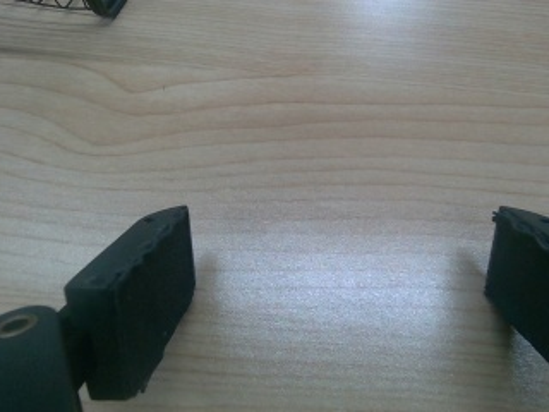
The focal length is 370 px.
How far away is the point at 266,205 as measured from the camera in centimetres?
11.8

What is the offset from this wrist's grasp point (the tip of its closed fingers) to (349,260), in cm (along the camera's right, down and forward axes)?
(0.3, 0.9, -0.4)

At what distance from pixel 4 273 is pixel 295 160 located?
0.09 meters

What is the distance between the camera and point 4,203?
0.12 metres

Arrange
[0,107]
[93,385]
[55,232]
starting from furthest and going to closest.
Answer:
[0,107]
[55,232]
[93,385]

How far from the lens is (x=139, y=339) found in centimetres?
7.1

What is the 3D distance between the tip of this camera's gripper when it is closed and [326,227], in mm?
3

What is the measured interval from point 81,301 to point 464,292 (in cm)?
9.3

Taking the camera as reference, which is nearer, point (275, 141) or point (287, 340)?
point (287, 340)

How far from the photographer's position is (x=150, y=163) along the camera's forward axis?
0.420ft

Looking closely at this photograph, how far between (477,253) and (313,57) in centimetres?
9.5

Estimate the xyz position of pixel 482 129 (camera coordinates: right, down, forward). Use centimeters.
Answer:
(7.3, -2.7, 12.4)

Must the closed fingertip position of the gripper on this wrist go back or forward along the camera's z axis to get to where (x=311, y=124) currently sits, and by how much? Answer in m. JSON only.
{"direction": "forward", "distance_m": 0.020}

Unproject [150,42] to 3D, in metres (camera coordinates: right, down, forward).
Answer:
(-0.050, -0.067, 0.157)

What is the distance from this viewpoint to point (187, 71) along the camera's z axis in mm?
148

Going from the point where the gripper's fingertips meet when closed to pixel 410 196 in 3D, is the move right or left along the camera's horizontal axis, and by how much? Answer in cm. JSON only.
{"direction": "right", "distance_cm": 2.4}

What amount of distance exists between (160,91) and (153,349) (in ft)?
0.33

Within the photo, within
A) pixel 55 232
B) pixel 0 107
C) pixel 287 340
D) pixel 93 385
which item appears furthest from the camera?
pixel 0 107

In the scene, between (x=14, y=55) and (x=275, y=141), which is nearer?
(x=275, y=141)

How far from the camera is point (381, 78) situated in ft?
0.46

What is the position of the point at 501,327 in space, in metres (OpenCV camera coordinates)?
(0.061, 0.033, 0.095)

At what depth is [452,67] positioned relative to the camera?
13.9cm

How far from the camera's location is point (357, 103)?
0.13 metres

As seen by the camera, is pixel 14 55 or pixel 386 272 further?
pixel 14 55

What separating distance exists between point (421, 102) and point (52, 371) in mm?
130

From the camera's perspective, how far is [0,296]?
0.11 metres
